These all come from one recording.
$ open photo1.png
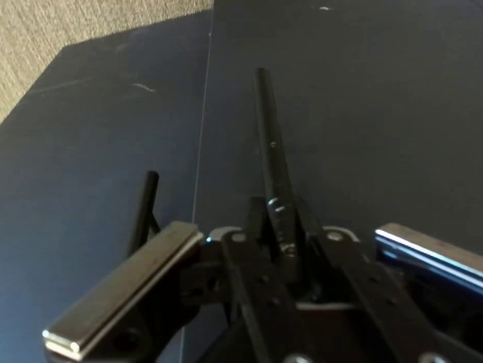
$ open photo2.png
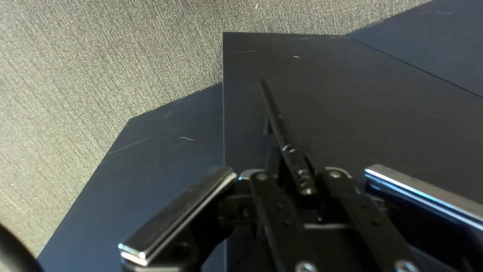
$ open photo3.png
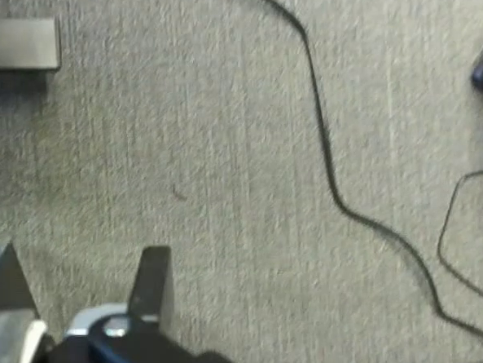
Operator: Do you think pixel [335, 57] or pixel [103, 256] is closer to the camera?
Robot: pixel [103, 256]
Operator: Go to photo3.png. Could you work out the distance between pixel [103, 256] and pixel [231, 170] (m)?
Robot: 0.271 m
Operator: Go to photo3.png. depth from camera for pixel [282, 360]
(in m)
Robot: 1.108 m
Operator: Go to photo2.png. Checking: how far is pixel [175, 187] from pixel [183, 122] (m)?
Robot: 0.280 m
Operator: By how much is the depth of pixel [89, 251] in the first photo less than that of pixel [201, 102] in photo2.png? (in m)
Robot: 0.487 m
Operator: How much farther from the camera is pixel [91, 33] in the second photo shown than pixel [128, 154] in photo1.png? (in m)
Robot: 0.418 m
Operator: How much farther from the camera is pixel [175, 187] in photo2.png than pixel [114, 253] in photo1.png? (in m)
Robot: 0.144 m
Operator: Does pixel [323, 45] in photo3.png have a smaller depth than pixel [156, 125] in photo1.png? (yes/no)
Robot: no
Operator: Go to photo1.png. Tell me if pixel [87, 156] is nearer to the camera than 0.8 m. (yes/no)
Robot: yes
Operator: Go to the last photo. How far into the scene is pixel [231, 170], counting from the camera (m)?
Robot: 1.075 m
